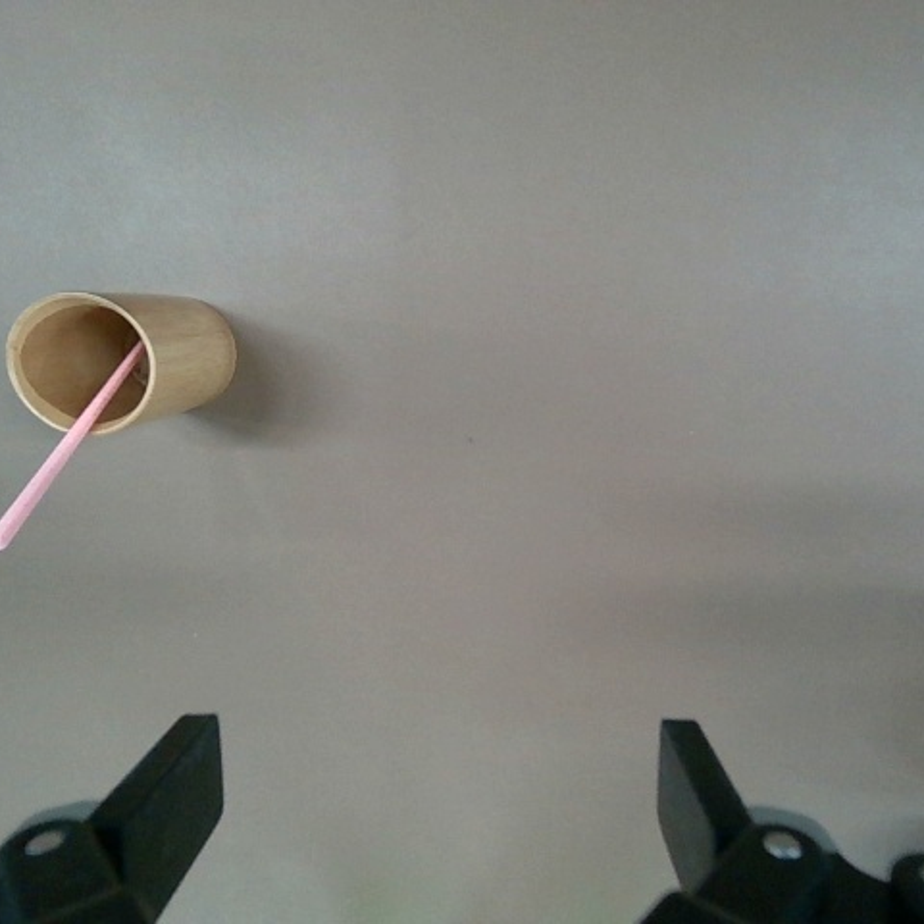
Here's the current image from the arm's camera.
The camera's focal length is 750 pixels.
### Viewed in portrait after a clockwise quarter-turn, does the tan cup lie toward the top or bottom?
top

### If a crop mistakenly cut the tan cup out of the photo, which half was kept, right or left?
right

